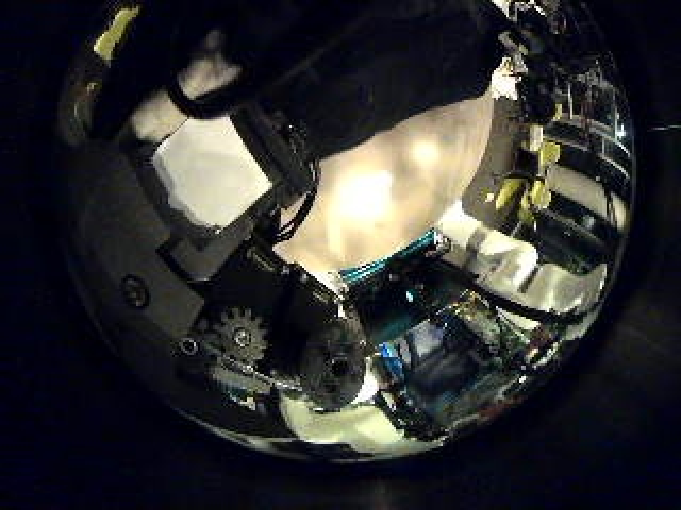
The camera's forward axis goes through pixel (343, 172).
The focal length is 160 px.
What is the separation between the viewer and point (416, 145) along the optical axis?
11.57 inches

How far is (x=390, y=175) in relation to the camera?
0.294 m

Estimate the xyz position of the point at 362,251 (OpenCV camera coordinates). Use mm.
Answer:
(43, 172, 324)

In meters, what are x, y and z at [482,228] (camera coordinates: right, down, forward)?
(0.381, 0.155, 0.336)

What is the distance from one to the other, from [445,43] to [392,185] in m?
0.340

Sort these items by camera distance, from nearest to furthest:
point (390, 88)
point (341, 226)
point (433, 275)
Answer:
1. point (390, 88)
2. point (341, 226)
3. point (433, 275)

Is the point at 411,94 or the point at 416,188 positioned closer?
the point at 411,94

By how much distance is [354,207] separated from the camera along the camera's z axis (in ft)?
0.950

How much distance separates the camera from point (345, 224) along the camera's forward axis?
0.965 feet

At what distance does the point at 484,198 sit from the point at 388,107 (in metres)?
2.358

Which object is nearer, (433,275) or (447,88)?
(447,88)

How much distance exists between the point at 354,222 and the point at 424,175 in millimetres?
176

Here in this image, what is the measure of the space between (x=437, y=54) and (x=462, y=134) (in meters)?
0.194

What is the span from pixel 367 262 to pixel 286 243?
0.188 meters

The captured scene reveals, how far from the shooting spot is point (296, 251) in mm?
281

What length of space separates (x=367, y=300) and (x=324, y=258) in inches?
12.37

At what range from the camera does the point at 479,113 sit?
1.074 feet

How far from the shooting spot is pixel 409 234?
0.350 m

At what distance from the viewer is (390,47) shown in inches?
8.79

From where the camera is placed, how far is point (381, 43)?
0.218 metres

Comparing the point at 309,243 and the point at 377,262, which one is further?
the point at 377,262

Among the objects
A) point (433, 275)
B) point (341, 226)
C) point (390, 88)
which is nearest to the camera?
point (390, 88)

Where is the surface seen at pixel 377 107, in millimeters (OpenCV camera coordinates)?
(56, -104, 246)
